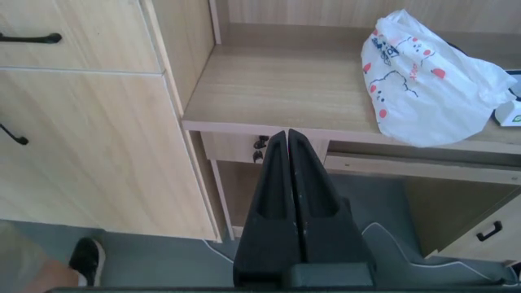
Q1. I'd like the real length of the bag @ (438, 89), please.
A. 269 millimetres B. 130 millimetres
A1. A

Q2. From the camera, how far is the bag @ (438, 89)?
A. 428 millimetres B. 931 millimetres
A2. A

